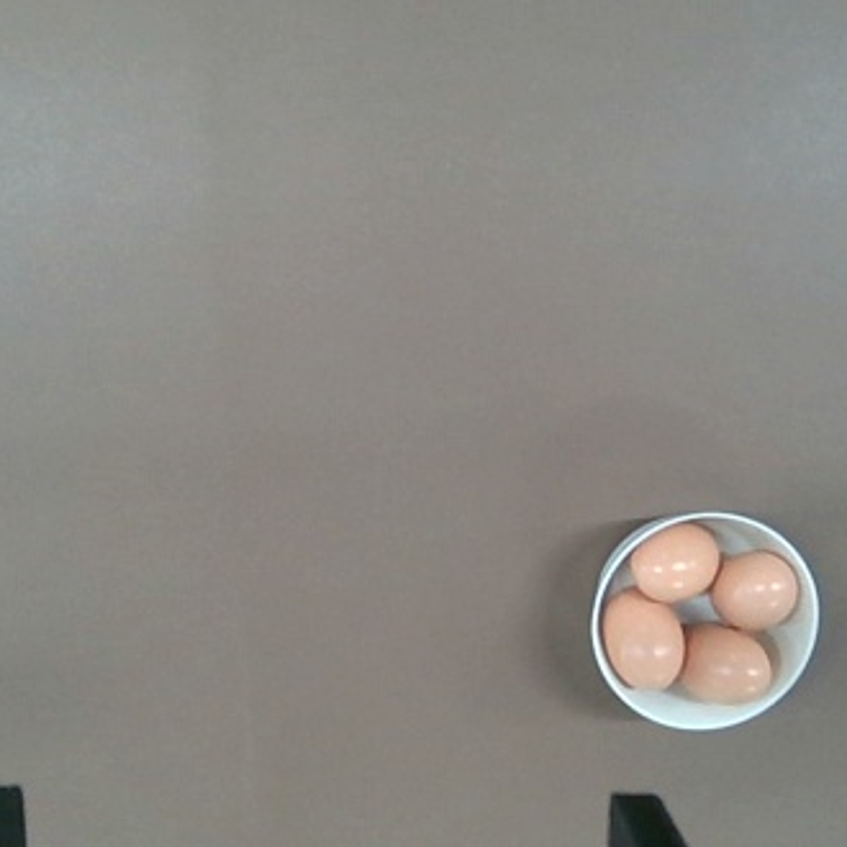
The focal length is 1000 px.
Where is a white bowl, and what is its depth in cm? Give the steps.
Position in the image: (673, 707)
Endpoints: (704, 514), (704, 730)
Size in pixels = 730 - 514 = 216 px
Physical size: about 11.5 cm
Depth = focal length * physical size / size in pixels = 1000 * 11.5 / 216 = 53.2 cm
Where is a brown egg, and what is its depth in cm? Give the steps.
Position in the image: (730, 668)
Endpoints: (685, 660), (772, 671)
Size in pixels = sqrt((772 - 685)^2 + (671 - 660)^2) = 88 px
Physical size: about 4.4 cm
Depth = focal length * physical size / size in pixels = 1000 * 4.4 / 88 = 50.0 cm
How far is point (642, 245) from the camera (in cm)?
52.9
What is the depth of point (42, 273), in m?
0.532
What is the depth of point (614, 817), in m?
0.142
